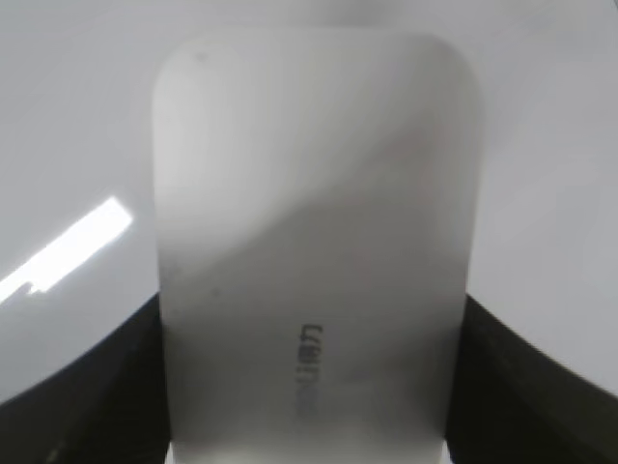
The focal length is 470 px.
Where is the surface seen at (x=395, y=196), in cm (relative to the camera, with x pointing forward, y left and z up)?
(8.5, -1.5, 0.3)

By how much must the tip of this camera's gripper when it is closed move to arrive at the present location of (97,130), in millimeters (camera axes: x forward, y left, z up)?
(127, 110, 69)

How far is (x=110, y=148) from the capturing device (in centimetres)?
25.1

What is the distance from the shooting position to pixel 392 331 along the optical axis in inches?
3.63

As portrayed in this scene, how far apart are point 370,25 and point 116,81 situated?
0.465ft

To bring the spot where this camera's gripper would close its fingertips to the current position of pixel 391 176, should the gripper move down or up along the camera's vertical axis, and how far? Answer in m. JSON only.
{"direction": "up", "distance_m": 0.032}

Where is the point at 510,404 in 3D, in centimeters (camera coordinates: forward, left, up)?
(7.6, -3.2, -3.0)

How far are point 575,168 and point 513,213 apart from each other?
0.169ft

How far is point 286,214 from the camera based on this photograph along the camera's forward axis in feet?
0.280

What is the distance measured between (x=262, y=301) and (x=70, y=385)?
3.4cm

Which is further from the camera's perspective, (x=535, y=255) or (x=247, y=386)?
(x=535, y=255)

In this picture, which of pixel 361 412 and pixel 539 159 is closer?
pixel 361 412

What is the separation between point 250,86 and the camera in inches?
3.16

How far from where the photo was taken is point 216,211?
8.5cm

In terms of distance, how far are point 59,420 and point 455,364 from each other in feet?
0.238

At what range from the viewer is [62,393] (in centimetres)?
7.2

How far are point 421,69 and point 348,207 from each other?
27mm

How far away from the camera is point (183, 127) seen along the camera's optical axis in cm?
8.2

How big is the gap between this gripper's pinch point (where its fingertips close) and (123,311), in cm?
17.8

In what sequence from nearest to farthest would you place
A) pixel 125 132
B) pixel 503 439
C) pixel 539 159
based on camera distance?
pixel 503 439, pixel 125 132, pixel 539 159

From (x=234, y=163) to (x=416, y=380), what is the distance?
0.056 metres

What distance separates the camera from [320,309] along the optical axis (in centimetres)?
9.0

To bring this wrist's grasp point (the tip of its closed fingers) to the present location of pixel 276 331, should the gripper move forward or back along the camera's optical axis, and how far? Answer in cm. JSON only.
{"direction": "back", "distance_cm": 3.0}

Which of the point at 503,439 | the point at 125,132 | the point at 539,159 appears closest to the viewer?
the point at 503,439

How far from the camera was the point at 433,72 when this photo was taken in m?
0.080

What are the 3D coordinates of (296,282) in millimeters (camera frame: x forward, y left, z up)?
(89, 3, -13)
